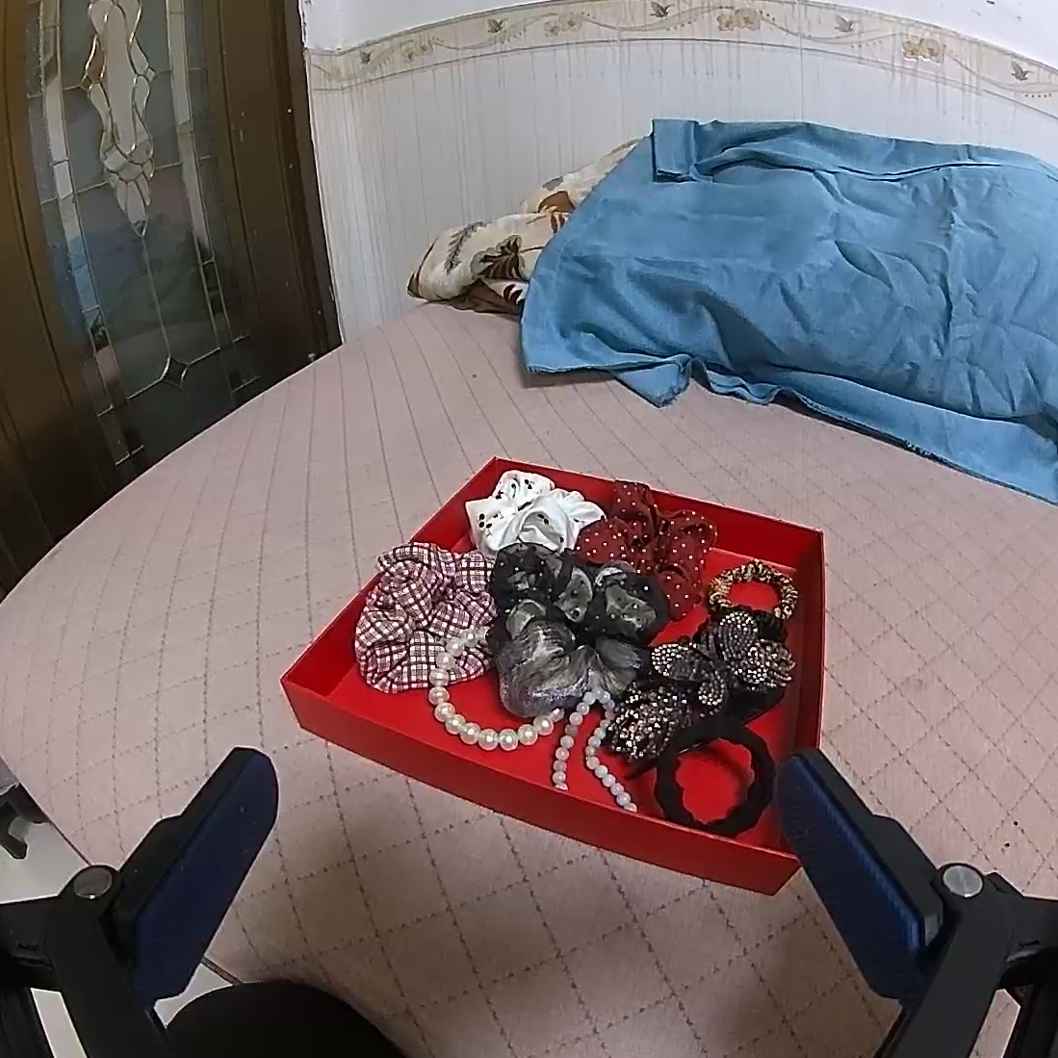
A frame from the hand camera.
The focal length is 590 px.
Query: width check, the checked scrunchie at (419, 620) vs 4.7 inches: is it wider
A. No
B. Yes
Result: A.
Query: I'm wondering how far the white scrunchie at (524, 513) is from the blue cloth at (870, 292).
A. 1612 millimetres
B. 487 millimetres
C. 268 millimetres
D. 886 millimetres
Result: B.
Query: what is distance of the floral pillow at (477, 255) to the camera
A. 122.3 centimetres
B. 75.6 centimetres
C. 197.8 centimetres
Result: B.
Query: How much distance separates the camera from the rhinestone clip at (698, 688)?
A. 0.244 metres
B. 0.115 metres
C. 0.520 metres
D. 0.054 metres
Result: A.
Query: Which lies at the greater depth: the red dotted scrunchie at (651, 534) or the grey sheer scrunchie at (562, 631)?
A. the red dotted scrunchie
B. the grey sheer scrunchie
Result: A.
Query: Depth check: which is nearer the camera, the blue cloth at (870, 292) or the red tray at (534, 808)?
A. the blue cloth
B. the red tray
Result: B.
